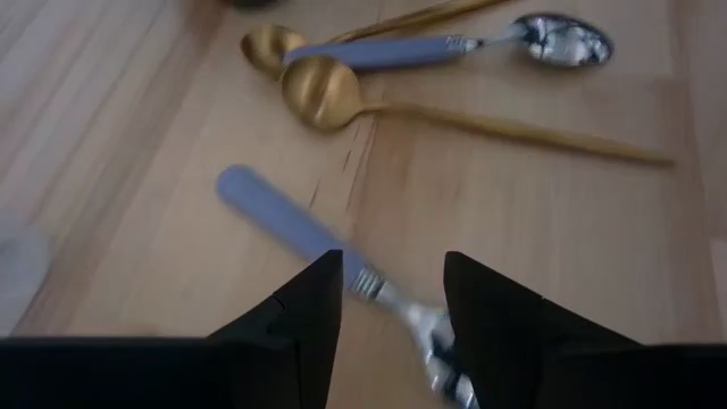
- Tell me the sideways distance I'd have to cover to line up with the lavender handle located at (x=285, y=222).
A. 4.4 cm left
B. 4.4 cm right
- A
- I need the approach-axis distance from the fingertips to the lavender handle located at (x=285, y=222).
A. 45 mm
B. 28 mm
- A
